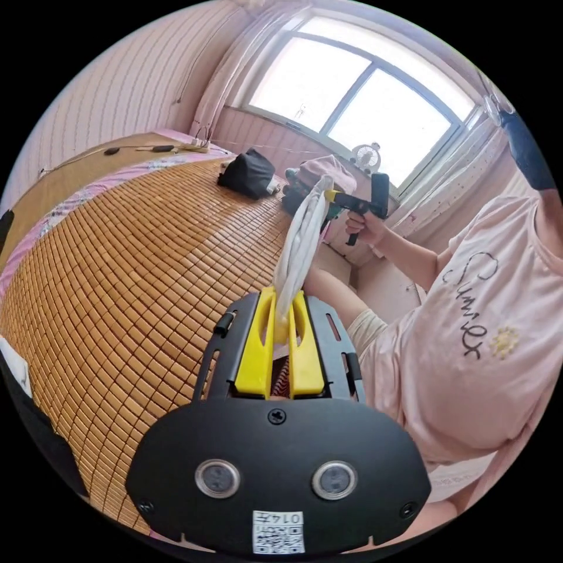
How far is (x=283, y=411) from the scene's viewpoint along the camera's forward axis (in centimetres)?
4.7

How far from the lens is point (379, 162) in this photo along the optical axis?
46.14 inches

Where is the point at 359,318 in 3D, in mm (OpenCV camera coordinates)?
(233, 96, 468)

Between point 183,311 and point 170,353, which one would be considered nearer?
point 170,353

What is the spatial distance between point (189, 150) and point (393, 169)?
6.490ft

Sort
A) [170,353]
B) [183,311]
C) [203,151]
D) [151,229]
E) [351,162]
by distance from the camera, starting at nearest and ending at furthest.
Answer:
[170,353] → [183,311] → [151,229] → [203,151] → [351,162]

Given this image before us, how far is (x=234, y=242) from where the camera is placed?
1.766 ft

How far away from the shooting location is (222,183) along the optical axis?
2.318 ft

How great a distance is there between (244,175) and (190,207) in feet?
1.039

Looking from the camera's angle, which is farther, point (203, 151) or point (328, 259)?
point (328, 259)

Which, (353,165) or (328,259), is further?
(328,259)

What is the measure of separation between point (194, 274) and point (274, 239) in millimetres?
347

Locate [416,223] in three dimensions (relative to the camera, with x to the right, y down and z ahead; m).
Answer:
(1.319, -0.624, 1.260)

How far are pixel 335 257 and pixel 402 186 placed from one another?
1.191 m

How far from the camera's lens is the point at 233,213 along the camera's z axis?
24.71 inches

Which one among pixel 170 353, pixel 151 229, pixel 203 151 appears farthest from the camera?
pixel 203 151

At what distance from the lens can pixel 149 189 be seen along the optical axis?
0.489 meters

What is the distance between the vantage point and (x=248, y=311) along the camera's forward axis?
0.095m

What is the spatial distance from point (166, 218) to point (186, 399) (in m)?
0.550

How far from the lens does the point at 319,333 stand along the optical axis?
0.084 meters

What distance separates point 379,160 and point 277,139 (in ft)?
3.524

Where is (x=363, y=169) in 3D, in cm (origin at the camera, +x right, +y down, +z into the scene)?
(78.6, -114.1, 126.6)

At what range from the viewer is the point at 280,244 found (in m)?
0.644
